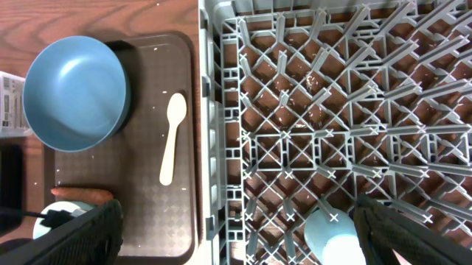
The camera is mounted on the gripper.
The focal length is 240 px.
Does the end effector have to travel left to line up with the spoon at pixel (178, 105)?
Yes
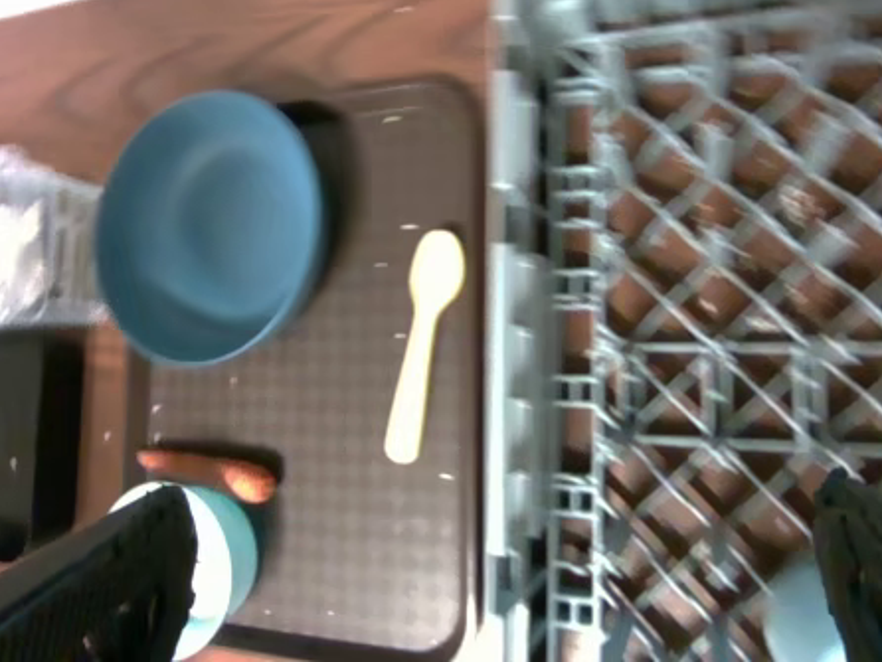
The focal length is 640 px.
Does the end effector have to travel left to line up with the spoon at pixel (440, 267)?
Yes
